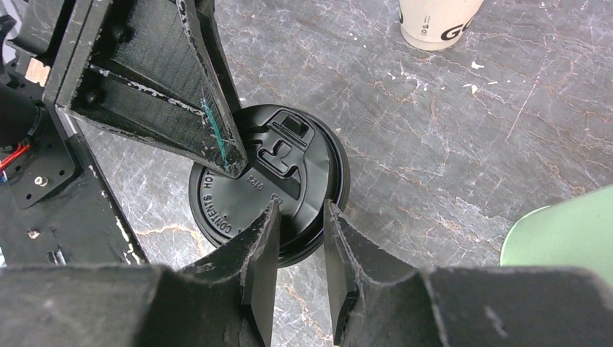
Work out how far the gripper fingertips are from the cup seen at (x=435, y=19). No need to be exact. -> roughly 22 cm
Estimate the straight-line distance from the gripper tips to the round black plastic lid. No need to be exact. -> 2 cm, roughly.
